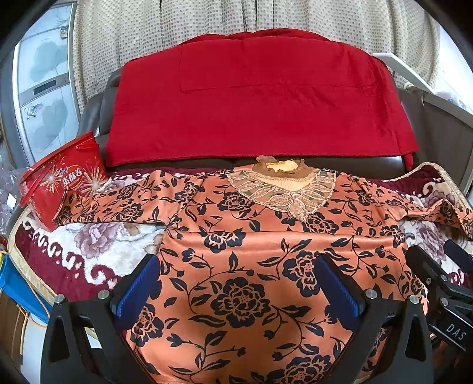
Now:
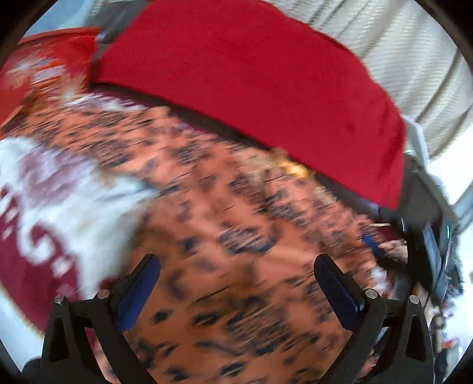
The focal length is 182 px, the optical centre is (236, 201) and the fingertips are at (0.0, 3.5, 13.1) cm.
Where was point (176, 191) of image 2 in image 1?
[177, 222]
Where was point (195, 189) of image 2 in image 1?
[189, 216]
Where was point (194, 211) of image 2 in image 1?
[188, 231]
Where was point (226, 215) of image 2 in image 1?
[215, 227]
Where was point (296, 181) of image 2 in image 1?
[288, 176]
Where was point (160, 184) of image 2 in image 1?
[165, 221]
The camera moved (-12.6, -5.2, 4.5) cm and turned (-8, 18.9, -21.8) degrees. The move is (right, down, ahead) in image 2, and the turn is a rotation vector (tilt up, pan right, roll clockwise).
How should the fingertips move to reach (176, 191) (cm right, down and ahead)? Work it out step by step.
In image 1: (177, 222)
Lens distortion: small
Corrected for the turn = (177, 222) rotated by (8, -18.9, 21.8) degrees = (101, 158)
Disparity in x = 101 - 176 = -75 px
Pixels from centre = 101 - 236 = -135 px
Depth = (focal length * move right - pixels from centre * move ahead) / disparity = (182 * (-12.6) - (-135) * 4.5) / (-75) = (-2293.2 - (-607.5)) / (-75) = -1685.7 / (-75) = 22.5 cm
Right of the camera ≈ -7.6 cm
Down from the camera ≈ -1.3 cm
Offset = (right, down, depth) - fingertips = (-7.6, -1.3, 22.5) - (0.0, 3.5, 13.1) = (-7.6, -4.8, 9.4) cm
Between the fingers? no
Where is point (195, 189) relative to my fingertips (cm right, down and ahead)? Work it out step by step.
In image 1: (189, 216)
Lens distortion: small
Corrected for the turn = (189, 216) rotated by (8, -18.9, 21.8) degrees = (120, 157)
Disparity in x = 120 - 195 = -75 px
Pixels from centre = 120 - 236 = -116 px
Depth = (focal length * move right - pixels from centre * move ahead) / disparity = (182 * (-12.6) - (-116) * 4.5) / (-75) = (-2293.2 - (-522)) / (-75) = -1771.2 / (-75) = 23.6 cm
Right of the camera = (x - centre x) * depth / focal length = (195 - 236) * 23.6 / 182 = -5.3 cm
Down from the camera = (y - centre y) * depth / focal length = (189 - 201) * 23.6 / 182 = -1.6 cm
Offset = (right, down, depth) - fingertips = (-5.3, -1.6, 23.6) - (0.0, 3.5, 13.1) = (-5.3, -5.1, 10.5) cm
Between the fingers? no
